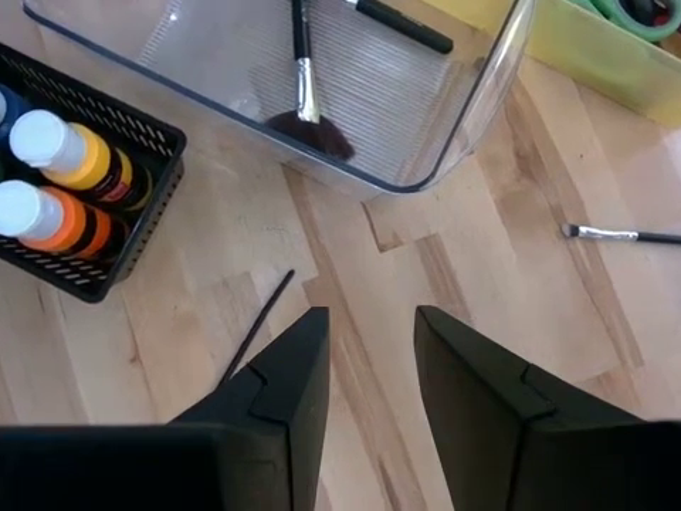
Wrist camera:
**Which thirds line would the matt black plastic basket near (146,136) have to cross the centre of the frame to reach: left or right?**
Right.

**Suppose a robot drags the yellow plastic bin near (676,92) a little to the right. Relative to the image, is that away from the centre or toward the centre?**
Away from the centre.

